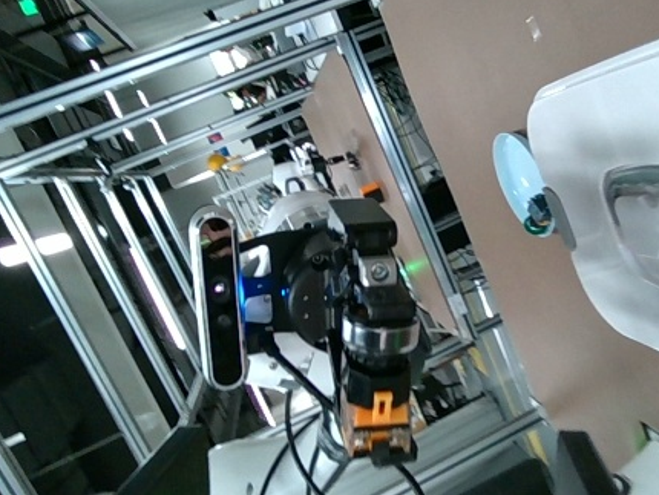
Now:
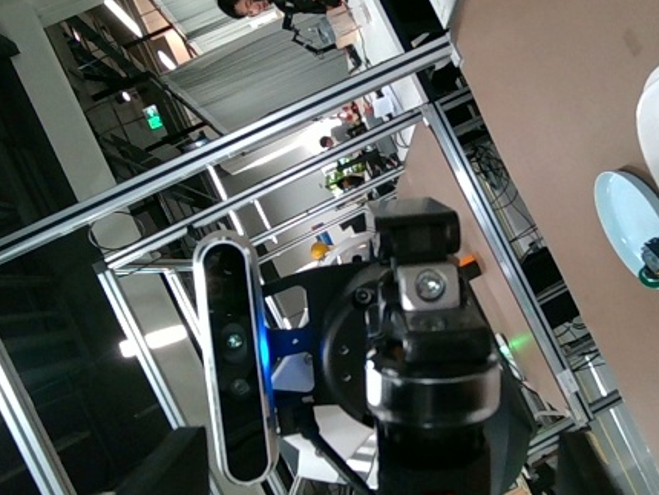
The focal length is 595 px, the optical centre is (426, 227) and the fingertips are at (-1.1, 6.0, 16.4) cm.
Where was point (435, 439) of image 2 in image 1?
[381, 361]
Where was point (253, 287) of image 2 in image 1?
[236, 250]
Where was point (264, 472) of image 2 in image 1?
[237, 380]
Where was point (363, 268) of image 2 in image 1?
[313, 235]
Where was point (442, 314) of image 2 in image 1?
[384, 289]
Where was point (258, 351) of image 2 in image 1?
[237, 296]
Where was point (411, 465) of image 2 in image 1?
[368, 374]
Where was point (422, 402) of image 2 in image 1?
[375, 341]
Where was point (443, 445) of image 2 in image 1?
[386, 364]
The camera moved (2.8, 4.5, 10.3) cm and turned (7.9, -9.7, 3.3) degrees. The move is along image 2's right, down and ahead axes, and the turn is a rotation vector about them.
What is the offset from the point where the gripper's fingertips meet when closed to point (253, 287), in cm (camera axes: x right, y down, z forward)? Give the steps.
Same point in image 1: (236, 250)
Lens distortion: small
Without the rotation = (236, 250) rotated by (-7.9, 9.7, -3.3) degrees = (344, 339)
Parallax in x = 344 − 253 = 91 px
Pixels from centre = 344 − 426 = -82 px
Depth = (focal length × move right − pixels from centre × move ahead) / parallax = (595 × 2.8 − (-82) × 10.3) / 91 = (1666 − (-844.6)) / 91 = 2510.6 / 91 = 27.6 cm
Right of the camera = (x − centre x) × depth / focal length = (253 − 426) × 27.6 / 595 = -8.0 cm
Down from the camera = (y − centre y) × depth / focal length = (287 − 227) × 27.6 / 595 = 2.8 cm
Offset = (right, down, depth) − fingertips = (-8.0, 2.8, 27.6) − (-1.1, 6.0, 16.4) = (-6.9, -3.2, 11.2) cm
If I closed now, would that point be between the fingertips? no
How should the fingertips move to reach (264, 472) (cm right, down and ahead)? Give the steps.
Same point in image 1: (237, 380)
Lens distortion: small
Without the rotation = (237, 380) rotated by (-7.9, 9.7, -3.3) degrees = (349, 472)
Parallax in x = 349 − 264 = 85 px
Pixels from centre = 349 − 426 = -77 px
Depth = (focal length × move right − pixels from centre × move ahead) / parallax = (595 × 2.8 − (-77) × 10.3) / 85 = (1666 − (-793.1)) / 85 = 2459.1 / 85 = 28.9 cm
Right of the camera ≈ -8.0 cm
Down from the camera ≈ 12.0 cm
Offset = (right, down, depth) − fingertips = (-8.0, 12.0, 28.9) − (-1.1, 6.0, 16.4) = (-6.9, 6.0, 12.5) cm
If I closed now, would that point be between the fingertips? no
